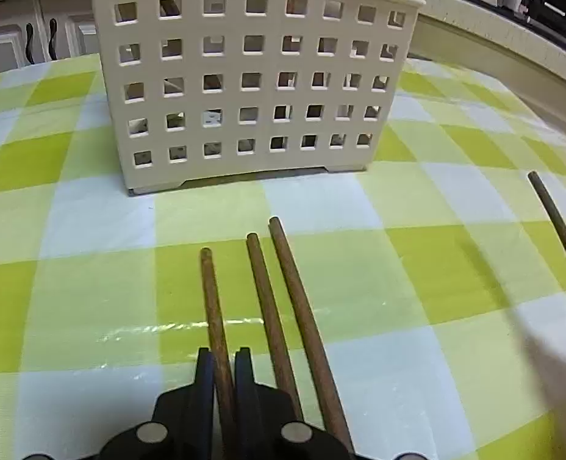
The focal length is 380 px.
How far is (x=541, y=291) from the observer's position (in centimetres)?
17.8

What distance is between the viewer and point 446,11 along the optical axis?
40.2 cm

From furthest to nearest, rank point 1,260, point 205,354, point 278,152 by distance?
point 278,152 → point 1,260 → point 205,354

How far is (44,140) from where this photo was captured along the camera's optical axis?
0.692ft

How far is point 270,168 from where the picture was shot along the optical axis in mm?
196

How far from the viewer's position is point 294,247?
171 mm

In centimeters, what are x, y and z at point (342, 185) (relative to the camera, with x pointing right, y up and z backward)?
(3.4, 2.5, -20.9)

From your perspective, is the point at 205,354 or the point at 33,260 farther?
the point at 33,260

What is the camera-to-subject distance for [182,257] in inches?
6.23

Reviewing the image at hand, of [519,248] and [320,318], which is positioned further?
[519,248]

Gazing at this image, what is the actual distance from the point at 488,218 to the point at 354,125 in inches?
4.14

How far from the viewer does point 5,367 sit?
0.353 ft

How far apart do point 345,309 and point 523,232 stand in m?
0.150

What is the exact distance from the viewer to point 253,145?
18.3 cm

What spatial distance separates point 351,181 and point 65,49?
2.153ft

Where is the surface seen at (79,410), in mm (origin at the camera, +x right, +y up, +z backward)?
(-68, -61, -104)
